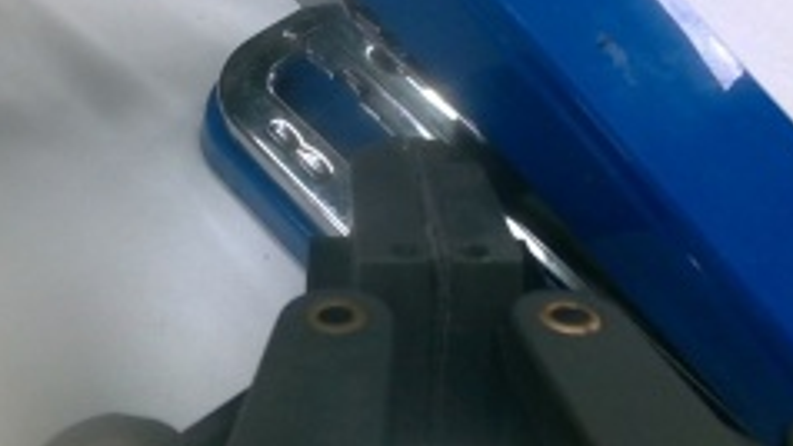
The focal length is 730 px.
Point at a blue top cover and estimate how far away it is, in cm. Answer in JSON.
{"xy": [778, 284], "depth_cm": 7.6}
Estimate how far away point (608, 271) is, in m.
0.087
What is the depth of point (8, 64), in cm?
15.0
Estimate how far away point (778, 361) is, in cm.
7.5
